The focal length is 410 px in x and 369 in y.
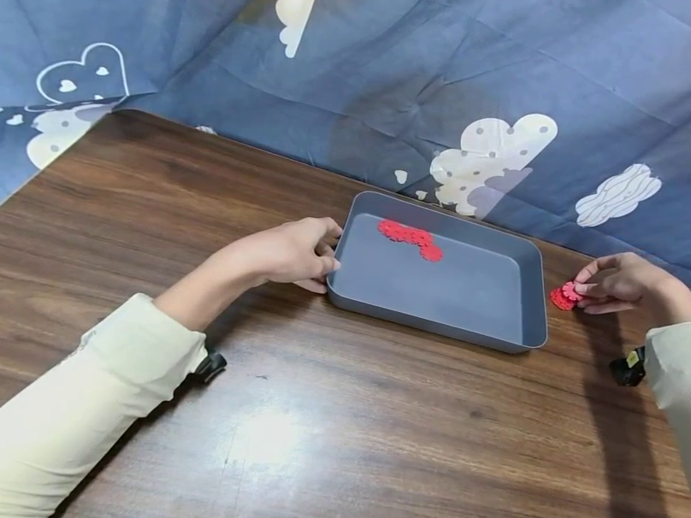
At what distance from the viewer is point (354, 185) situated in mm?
604

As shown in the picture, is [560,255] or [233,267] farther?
[560,255]

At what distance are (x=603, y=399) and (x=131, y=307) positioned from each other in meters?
0.51

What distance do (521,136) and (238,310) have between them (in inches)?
15.56

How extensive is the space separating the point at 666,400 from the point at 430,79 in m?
0.44

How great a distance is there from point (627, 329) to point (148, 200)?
0.66m

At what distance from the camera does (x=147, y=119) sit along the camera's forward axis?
60.2 centimetres

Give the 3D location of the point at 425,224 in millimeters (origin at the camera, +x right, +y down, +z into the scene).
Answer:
(114, -55, 574)

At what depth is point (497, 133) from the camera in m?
0.48

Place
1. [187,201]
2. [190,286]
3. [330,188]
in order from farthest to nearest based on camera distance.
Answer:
[330,188] → [187,201] → [190,286]

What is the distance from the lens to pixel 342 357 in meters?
0.43

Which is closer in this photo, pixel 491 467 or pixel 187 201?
pixel 491 467

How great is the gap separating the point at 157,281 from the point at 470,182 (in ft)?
1.34

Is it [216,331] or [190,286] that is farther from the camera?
[216,331]

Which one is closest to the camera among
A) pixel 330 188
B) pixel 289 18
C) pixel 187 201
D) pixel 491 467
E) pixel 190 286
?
pixel 190 286

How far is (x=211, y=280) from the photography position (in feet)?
1.07

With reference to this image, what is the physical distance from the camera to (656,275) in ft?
1.34

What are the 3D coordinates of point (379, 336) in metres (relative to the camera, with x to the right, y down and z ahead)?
(0.040, 0.098, 0.458)

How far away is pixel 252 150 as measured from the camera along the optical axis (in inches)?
23.77

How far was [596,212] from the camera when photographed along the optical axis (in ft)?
1.78

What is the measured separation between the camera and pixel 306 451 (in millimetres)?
373

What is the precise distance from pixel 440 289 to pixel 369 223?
5.55 inches

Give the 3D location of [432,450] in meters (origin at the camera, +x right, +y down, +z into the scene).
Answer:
(0.086, 0.211, 0.390)
